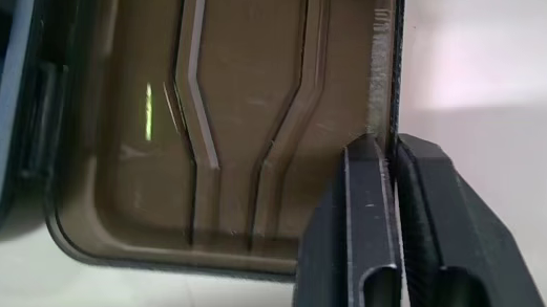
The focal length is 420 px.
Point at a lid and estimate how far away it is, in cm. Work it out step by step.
Pixel: (218, 50)
Edge pixels: (38, 49), (398, 77)
Apparent size = sqrt((398 - 38)^2 + (77 - 49)^2) = 361 px
Physical size ≈ 8.8 cm
Distance = focal length * physical size / apparent size = 420 * 8.8 / 361 = 10.2 cm
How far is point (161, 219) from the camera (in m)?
0.098
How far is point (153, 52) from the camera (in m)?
0.105
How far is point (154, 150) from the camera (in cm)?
10.1
